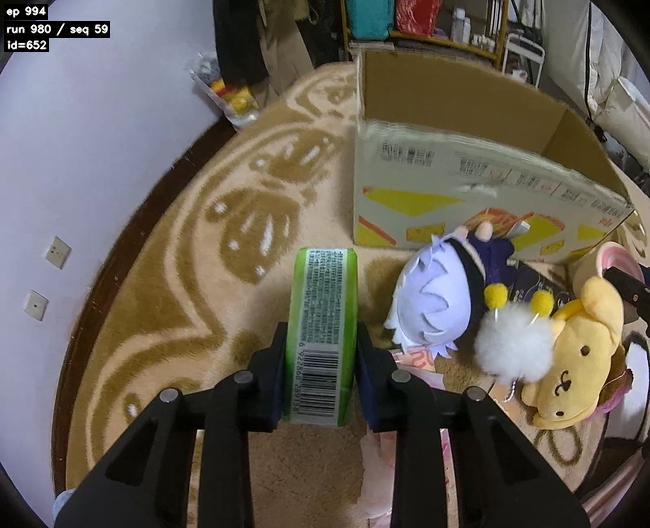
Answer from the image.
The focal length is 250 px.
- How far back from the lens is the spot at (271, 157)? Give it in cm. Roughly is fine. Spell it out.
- twenty-seven centimetres
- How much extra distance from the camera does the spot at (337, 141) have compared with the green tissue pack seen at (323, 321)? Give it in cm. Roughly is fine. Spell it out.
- seventeen centimetres
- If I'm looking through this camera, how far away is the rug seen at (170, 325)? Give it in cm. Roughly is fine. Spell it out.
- nineteen centimetres
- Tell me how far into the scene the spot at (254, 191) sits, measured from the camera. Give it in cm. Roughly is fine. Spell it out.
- twenty-four centimetres
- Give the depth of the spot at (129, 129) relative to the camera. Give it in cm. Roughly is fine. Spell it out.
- sixty-two centimetres
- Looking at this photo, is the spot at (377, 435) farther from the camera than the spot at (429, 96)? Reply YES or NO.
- NO
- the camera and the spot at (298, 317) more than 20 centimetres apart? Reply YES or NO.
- NO
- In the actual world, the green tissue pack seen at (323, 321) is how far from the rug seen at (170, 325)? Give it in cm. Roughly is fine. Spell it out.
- sixteen centimetres
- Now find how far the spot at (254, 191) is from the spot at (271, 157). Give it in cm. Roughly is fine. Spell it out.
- six centimetres
